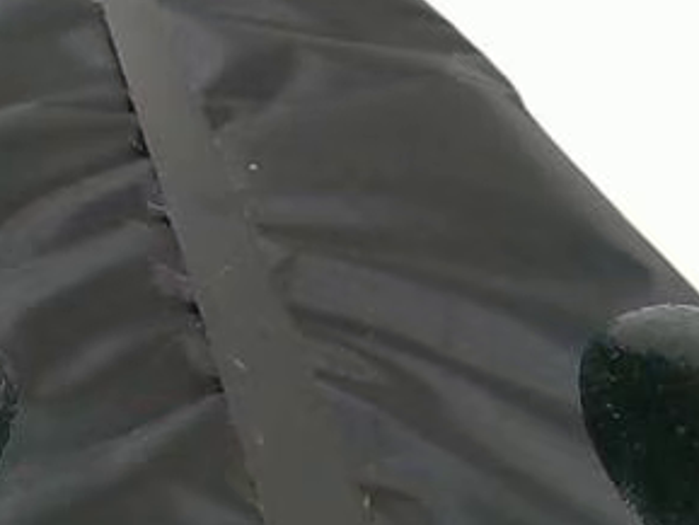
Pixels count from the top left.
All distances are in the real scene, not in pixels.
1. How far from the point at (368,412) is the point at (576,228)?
2.7 in.
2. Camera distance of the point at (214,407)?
6.6 in.
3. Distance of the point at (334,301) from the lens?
7.6 in.
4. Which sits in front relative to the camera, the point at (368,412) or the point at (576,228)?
The point at (368,412).
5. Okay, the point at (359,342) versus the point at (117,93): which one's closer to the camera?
The point at (359,342).
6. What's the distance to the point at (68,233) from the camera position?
7.8 in.
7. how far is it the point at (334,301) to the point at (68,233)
2.2 in.
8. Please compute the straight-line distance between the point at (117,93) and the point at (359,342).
3.9 in.
